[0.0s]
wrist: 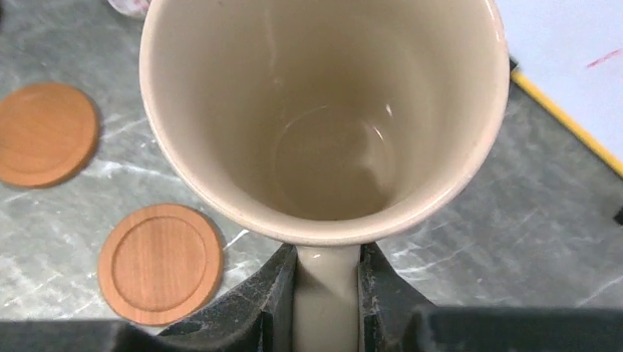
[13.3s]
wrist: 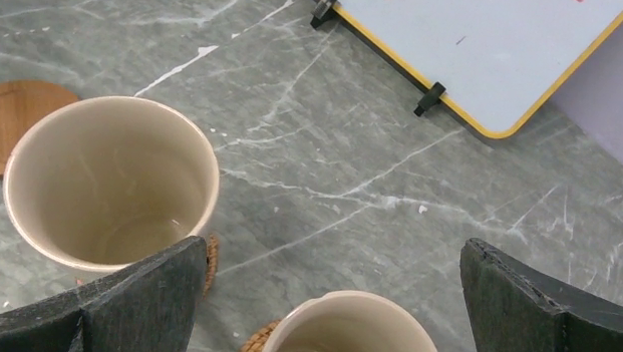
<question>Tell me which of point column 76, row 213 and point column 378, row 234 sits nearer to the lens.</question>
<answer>Point column 76, row 213.</answer>
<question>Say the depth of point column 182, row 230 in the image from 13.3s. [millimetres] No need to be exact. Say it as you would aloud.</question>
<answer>Three hundred forty-four millimetres.</answer>
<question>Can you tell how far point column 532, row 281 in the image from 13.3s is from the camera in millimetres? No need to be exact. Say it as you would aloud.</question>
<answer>Ninety-four millimetres.</answer>
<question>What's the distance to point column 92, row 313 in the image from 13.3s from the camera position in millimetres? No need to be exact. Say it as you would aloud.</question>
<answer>Eighty-eight millimetres.</answer>
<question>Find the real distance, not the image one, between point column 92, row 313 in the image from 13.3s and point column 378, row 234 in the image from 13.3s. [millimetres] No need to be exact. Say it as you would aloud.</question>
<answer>Three hundred twenty-three millimetres.</answer>
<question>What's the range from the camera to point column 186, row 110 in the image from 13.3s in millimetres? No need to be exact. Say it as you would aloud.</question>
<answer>Four hundred seven millimetres.</answer>
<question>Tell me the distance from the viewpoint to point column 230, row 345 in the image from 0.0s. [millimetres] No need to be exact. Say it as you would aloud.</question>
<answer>Sixty-three millimetres.</answer>
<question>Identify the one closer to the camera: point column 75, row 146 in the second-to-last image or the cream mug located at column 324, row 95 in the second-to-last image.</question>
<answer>The cream mug located at column 324, row 95 in the second-to-last image.</answer>
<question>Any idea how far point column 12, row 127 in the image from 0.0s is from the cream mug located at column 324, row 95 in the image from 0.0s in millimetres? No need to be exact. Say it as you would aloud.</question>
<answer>Three hundred six millimetres.</answer>
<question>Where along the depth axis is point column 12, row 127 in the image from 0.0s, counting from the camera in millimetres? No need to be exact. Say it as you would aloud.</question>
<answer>Three hundred seventy-one millimetres.</answer>
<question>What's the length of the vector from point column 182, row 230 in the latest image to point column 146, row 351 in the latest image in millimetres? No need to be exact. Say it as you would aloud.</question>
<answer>Two hundred forty-one millimetres.</answer>
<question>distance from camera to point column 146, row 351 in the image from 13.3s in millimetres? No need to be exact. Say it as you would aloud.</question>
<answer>One hundred ten millimetres.</answer>
